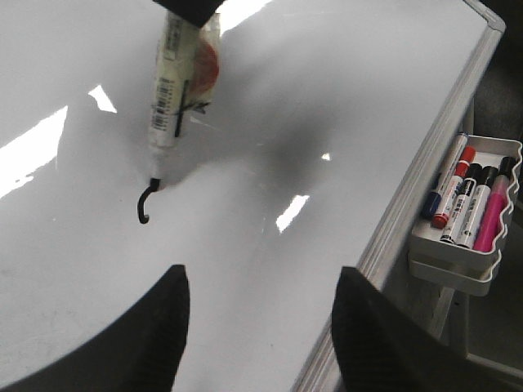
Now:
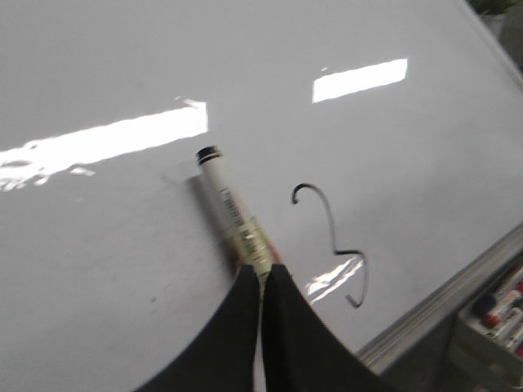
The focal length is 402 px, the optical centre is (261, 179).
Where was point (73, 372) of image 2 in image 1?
out of view
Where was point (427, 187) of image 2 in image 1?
[319, 118]
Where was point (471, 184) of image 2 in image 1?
[371, 92]
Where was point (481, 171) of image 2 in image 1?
[377, 71]
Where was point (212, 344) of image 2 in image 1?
on the gripper
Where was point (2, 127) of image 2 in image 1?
out of view
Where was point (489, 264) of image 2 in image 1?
[417, 179]
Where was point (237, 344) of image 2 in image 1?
on the gripper
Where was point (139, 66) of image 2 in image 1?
out of view
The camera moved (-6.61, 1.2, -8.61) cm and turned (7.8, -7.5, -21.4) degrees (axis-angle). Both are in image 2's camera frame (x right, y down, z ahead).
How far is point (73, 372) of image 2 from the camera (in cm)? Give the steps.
Same point in image 1: out of view, so can't triangulate
Depth ≈ 19.3 cm
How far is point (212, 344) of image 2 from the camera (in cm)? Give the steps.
Same point in image 1: it moves with the camera, so can't triangulate
Depth ≈ 7.4 cm
